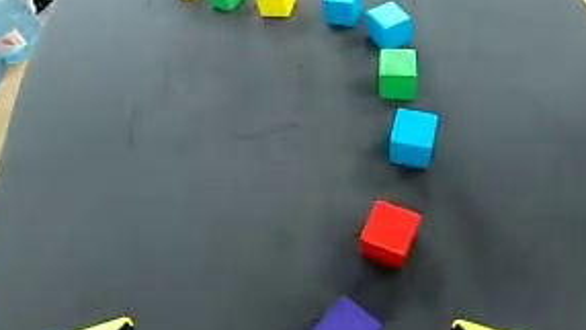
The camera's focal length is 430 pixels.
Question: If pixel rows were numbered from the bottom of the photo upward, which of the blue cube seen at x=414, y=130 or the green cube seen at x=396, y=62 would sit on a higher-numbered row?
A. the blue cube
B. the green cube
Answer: B

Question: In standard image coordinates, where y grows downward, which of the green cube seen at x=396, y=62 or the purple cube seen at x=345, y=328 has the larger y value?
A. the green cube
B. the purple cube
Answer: B

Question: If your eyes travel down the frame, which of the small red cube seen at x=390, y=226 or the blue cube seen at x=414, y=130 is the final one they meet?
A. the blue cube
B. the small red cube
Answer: B

